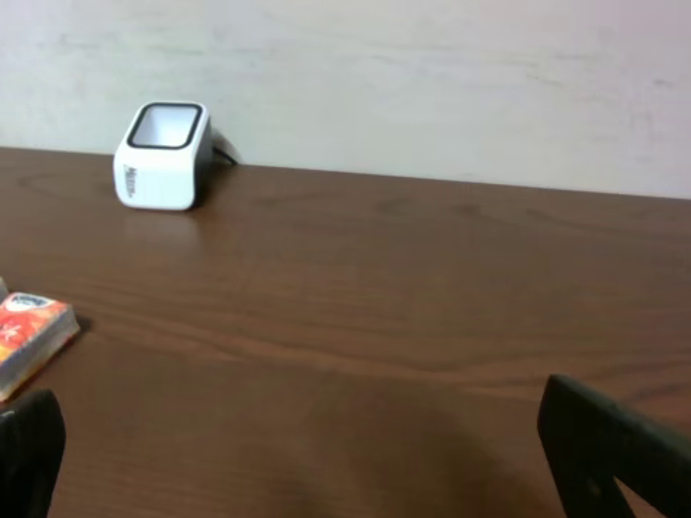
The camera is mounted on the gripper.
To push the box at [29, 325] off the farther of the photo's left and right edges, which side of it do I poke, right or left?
left
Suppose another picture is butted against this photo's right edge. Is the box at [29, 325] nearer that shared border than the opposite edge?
no
